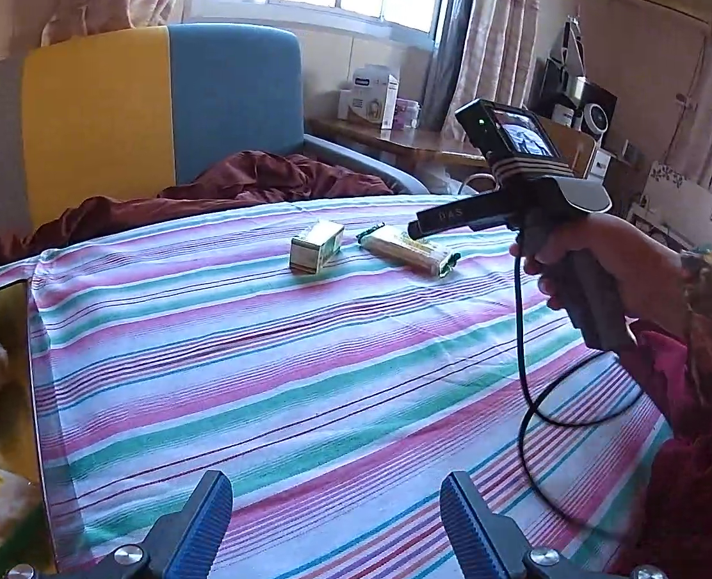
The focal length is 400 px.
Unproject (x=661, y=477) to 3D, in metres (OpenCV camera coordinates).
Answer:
(0.223, 0.117, 0.194)

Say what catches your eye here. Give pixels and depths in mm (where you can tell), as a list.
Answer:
- gold-lined box (14,333): 214 mm
- packet (408,249)

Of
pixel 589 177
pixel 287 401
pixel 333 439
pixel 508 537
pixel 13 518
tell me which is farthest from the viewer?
pixel 589 177

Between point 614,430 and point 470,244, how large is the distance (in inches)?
12.81

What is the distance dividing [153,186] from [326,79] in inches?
32.01

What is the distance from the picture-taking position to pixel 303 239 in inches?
14.73

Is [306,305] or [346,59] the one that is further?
[346,59]

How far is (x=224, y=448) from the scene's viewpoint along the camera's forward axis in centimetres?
18.4

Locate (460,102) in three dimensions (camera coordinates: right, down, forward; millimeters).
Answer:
(453, -842, 1559)

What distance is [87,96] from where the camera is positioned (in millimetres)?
685

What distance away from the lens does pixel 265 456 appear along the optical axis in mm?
185

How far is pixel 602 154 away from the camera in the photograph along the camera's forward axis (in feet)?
6.246

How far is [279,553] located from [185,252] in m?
0.323

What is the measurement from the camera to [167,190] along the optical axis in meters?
0.641

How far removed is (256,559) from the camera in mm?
134

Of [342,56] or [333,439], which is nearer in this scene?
[333,439]

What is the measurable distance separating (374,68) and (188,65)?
0.666 m

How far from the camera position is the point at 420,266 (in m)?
0.421
